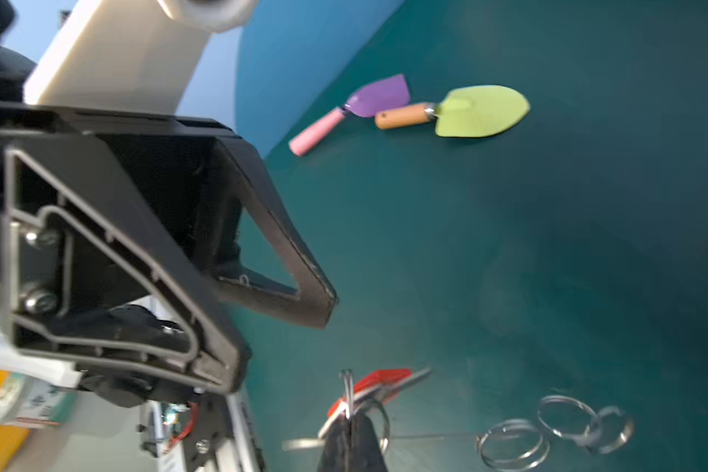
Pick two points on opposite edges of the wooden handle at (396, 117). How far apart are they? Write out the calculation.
Actual size ≈ 7.2 cm
Opposite edges: (375, 122), (426, 112)
Size in the image = sqrt((426 - 375)^2 + (122 - 112)^2) = 52 px
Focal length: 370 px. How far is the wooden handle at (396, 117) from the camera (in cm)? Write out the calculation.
Depth = focal length * actual size / size in the image = 370 * 7.2 / 52 = 51.2 cm
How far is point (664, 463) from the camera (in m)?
0.22
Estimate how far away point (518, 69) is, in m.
0.44
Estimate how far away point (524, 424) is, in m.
0.27
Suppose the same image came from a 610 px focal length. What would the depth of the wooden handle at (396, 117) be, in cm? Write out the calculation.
Depth = focal length * actual size / size in the image = 610 * 7.2 / 52 = 84.5 cm
